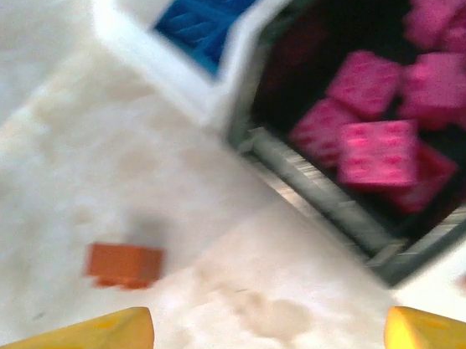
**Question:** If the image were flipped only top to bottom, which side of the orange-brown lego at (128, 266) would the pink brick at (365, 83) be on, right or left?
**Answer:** Right

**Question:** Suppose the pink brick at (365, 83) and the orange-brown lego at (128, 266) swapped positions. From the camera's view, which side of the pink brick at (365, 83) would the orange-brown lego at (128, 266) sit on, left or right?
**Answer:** Right

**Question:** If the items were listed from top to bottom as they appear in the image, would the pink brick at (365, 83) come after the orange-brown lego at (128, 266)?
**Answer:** No

